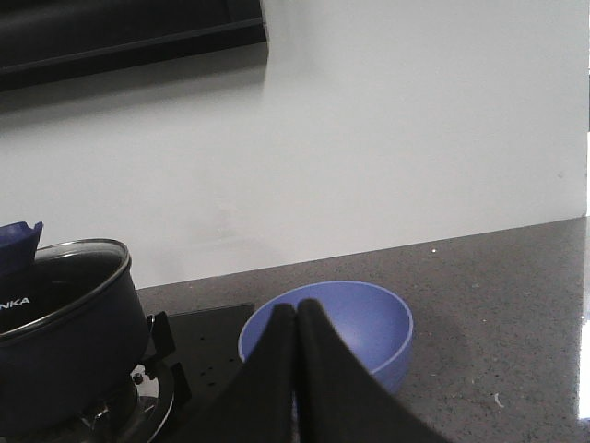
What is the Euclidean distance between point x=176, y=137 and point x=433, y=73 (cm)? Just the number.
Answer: 34.7
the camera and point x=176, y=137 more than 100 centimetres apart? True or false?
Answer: false
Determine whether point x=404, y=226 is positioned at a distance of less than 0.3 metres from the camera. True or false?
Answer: false
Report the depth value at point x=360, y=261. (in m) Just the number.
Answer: 0.636
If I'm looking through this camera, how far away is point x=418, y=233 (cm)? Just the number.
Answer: 65.7
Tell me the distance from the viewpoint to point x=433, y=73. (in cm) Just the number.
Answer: 58.3
